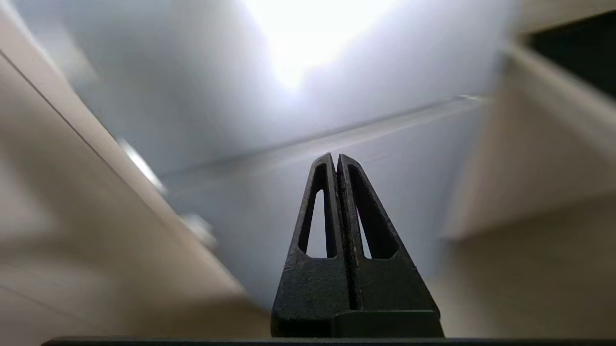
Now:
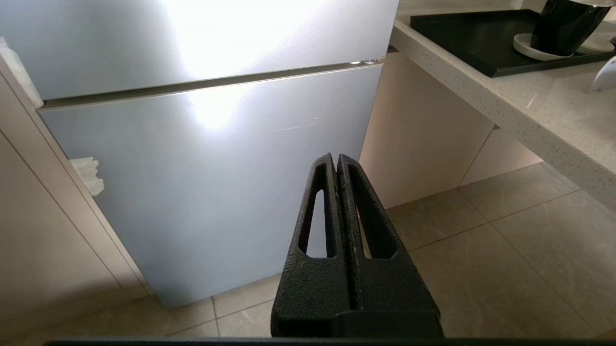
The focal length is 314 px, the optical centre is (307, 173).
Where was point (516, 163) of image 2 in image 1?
out of view
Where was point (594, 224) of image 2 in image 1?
out of view
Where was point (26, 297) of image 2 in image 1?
[167, 306]
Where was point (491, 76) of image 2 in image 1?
out of view
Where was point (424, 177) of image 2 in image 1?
[542, 193]
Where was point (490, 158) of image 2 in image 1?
out of view
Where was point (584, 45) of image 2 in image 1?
out of view
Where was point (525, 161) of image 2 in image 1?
out of view
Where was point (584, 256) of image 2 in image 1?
out of view
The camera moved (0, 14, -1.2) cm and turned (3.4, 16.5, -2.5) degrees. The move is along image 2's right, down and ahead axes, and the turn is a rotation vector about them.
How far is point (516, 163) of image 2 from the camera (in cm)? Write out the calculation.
Match in image 1: out of view, so can't triangulate
Depth by eye ≈ 138.0 cm
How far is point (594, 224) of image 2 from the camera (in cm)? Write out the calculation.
Match in image 1: out of view, so can't triangulate
Depth by eye ≈ 137.0 cm
